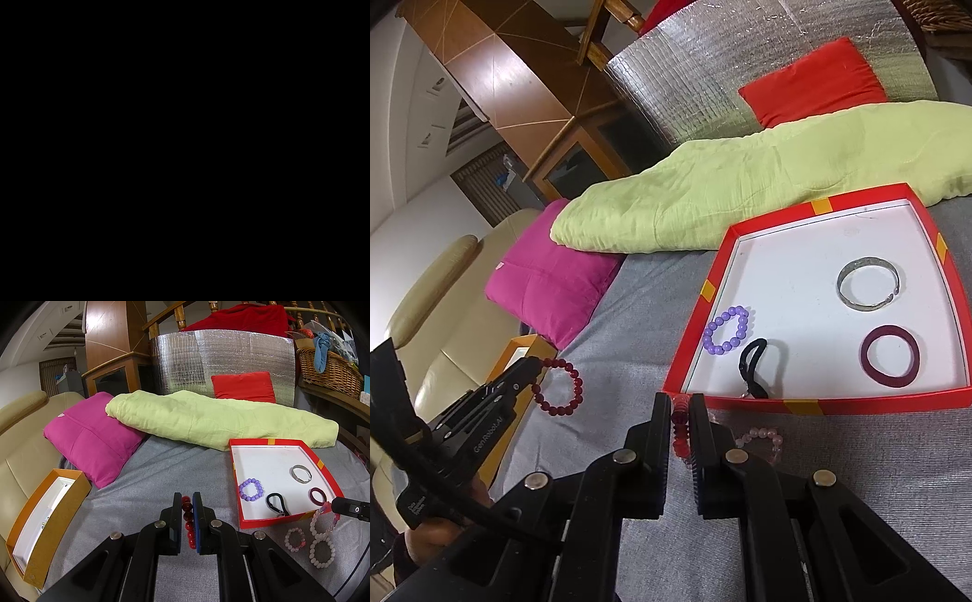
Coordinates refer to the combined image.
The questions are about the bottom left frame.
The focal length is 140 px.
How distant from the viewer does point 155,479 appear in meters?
0.332

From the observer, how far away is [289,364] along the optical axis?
23.59 inches

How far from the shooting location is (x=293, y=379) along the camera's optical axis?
2.126 feet

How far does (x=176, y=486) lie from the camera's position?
30.9 centimetres

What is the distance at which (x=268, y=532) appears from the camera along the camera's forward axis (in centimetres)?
18.6

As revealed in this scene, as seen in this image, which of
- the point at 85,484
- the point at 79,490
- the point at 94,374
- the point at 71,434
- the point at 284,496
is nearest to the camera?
the point at 284,496

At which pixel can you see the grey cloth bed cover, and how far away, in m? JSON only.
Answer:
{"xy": [148, 486], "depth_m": 0.316}

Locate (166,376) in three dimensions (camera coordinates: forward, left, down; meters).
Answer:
(0.868, 0.126, -0.579)

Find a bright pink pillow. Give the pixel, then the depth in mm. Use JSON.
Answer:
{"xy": [92, 440], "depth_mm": 362}

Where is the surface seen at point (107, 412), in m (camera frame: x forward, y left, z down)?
(0.406, 0.259, -0.159)

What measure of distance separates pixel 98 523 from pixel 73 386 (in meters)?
4.433

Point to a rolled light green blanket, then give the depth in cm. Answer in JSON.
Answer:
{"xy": [208, 419], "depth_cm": 38.9}

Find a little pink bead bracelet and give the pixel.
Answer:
(295,539)

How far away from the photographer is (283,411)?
1.403 ft

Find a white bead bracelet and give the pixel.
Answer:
[323, 551]

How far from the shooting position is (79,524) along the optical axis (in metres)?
0.240

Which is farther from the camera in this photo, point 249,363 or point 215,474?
point 249,363

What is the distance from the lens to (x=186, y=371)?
2.726ft

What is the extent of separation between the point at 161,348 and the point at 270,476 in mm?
979

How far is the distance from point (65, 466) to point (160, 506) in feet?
1.434

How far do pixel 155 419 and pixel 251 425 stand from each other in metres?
0.285

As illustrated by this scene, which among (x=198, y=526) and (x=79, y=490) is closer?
(x=198, y=526)
